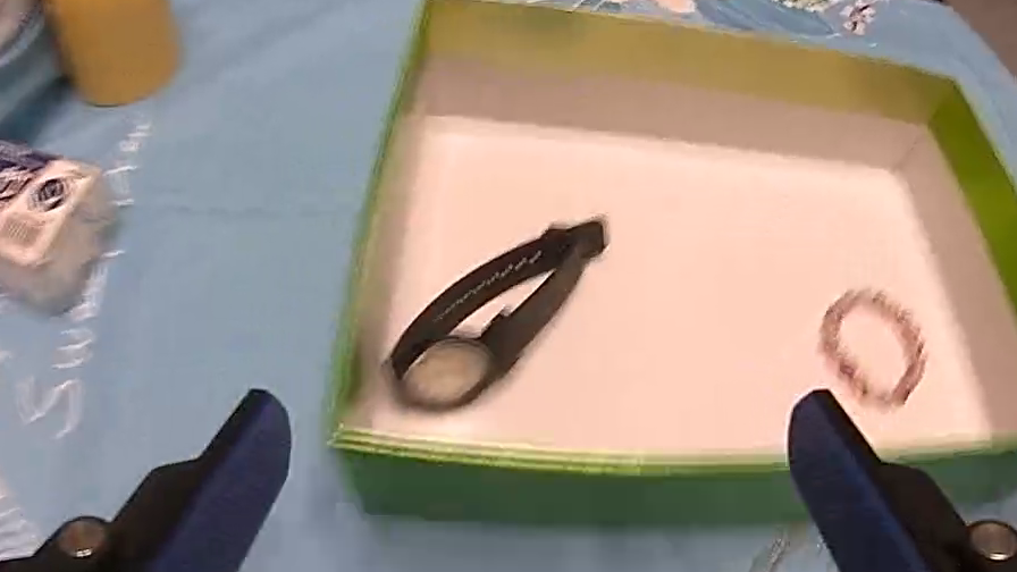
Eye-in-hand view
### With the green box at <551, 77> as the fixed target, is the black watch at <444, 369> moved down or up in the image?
Up

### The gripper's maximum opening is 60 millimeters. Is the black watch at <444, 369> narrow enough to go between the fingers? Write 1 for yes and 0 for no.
1

